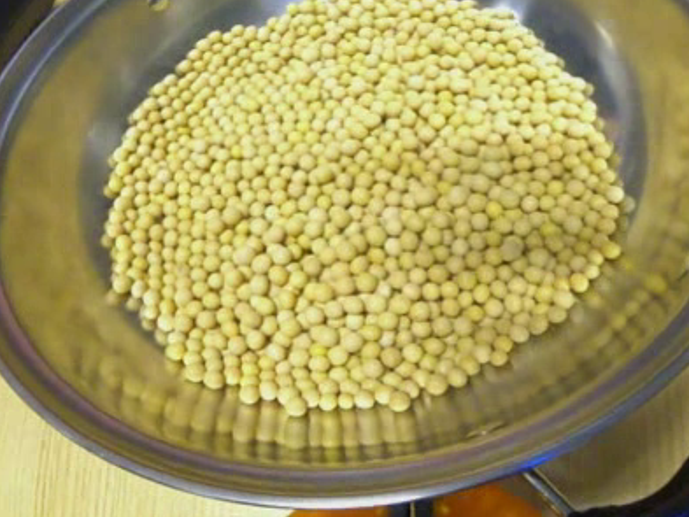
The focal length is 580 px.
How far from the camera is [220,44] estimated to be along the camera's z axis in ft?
0.717

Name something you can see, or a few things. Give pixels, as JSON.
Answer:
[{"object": "pot", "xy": [367, 184]}]

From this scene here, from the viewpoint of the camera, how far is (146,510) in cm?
17.7

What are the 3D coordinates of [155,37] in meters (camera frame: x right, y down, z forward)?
(-0.081, -0.105, 0.218)

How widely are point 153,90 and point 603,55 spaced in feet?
0.566

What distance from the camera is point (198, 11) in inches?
8.65

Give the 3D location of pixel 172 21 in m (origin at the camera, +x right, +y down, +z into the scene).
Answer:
(-0.074, -0.113, 0.218)

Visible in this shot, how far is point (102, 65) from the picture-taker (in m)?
0.209

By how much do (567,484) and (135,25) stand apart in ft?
0.830

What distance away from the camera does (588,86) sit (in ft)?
0.590

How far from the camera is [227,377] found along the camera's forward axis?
0.528ft

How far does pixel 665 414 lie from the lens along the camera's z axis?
0.165m

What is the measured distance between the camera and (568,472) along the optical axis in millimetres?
163
